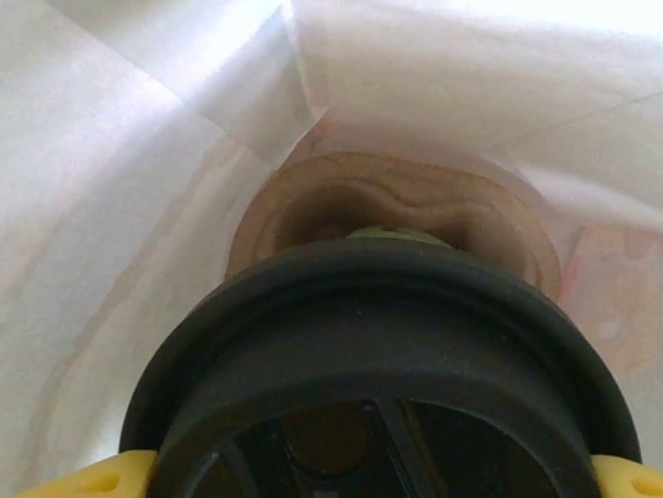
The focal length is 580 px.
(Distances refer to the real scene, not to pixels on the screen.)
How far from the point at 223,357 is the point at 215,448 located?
0.057 ft

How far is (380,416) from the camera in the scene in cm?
8.8

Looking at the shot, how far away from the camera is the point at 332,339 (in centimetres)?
8.8

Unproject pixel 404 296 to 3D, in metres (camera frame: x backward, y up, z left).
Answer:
(-0.097, -0.008, -0.012)

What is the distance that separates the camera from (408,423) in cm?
8.7

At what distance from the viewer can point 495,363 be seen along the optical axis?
86 mm

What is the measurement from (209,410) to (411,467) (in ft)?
0.10

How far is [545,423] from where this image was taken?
3.17 inches

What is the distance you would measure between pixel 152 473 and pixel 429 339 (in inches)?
1.78

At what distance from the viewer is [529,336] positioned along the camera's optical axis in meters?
0.10

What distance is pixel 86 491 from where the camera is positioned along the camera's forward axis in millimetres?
80

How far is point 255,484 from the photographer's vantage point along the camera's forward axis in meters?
0.09

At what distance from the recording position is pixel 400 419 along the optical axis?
8.7cm

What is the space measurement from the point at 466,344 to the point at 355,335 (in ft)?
0.06

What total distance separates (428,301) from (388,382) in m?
0.02

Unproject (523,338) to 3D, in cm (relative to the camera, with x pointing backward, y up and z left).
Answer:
(-9.8, -1.5, -3.3)

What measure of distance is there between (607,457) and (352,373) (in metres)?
0.04

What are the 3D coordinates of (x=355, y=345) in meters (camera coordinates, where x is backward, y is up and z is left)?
(-0.085, -0.014, -0.004)
